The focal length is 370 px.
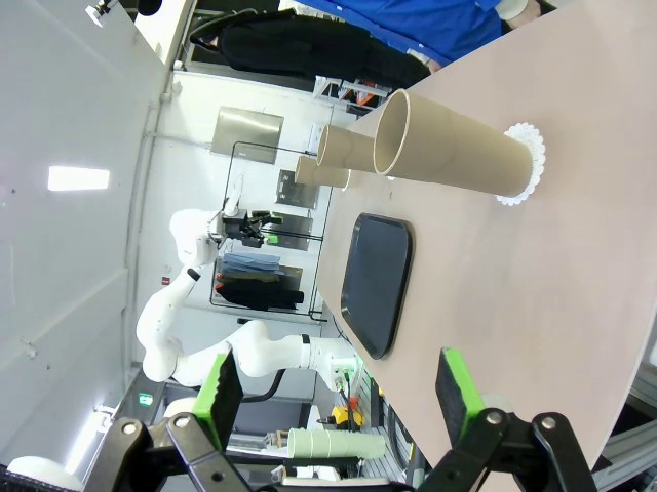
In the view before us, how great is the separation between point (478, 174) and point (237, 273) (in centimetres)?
446.6

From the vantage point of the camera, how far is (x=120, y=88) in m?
3.067

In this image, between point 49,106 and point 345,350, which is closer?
point 345,350

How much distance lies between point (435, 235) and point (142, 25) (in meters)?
5.358

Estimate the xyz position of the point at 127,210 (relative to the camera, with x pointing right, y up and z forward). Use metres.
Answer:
(-2.546, 0.543, 4.088)

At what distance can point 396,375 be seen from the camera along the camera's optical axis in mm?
608

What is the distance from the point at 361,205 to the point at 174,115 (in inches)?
182.69

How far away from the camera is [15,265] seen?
1777 millimetres

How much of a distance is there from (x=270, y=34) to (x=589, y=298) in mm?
2446

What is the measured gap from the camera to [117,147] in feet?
11.049

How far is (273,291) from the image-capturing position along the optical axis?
4.688 metres

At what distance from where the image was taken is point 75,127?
234.6 centimetres

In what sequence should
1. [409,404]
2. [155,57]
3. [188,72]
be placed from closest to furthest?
[409,404] → [155,57] → [188,72]

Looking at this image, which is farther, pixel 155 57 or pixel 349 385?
pixel 155 57

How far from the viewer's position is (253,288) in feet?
15.115

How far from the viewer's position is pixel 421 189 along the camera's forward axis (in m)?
0.623

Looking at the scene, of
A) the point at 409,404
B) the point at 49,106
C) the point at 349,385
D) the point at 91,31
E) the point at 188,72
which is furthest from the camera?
the point at 188,72

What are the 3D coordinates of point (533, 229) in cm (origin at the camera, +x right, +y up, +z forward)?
(20.5, 2.6, 34.8)

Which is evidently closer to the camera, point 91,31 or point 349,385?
point 349,385

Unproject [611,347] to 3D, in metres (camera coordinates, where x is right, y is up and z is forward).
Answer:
(0.220, -0.074, 0.232)

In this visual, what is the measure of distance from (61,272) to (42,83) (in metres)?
1.521

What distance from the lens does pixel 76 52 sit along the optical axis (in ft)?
6.588

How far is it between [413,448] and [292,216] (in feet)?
14.412
